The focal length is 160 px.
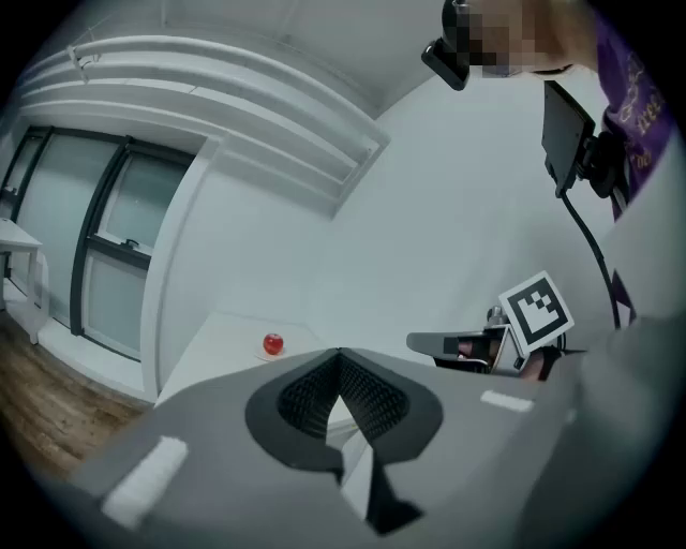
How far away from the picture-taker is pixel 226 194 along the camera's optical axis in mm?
817

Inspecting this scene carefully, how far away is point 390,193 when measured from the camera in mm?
742

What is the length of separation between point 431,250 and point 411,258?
8.2 centimetres

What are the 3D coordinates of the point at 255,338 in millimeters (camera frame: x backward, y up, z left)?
(-652, -297, 391)

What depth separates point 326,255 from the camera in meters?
1.161

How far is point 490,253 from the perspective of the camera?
34.0 cm

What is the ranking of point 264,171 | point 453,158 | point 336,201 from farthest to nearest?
1. point 336,201
2. point 264,171
3. point 453,158

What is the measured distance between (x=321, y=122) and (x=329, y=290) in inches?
42.01

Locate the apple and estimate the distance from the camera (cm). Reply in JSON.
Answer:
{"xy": [273, 344], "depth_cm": 55.5}

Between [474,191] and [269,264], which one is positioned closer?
[474,191]

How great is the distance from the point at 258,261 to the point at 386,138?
1.091 metres

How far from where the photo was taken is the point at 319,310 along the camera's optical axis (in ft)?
3.332

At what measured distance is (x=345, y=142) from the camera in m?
0.924

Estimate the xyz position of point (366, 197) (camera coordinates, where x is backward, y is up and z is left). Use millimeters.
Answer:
(-926, 457, -145)

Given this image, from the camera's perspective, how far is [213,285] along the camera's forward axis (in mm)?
797

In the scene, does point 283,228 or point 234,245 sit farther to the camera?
point 283,228

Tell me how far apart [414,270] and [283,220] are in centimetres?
87.3

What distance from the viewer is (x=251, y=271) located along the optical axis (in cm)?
91.6
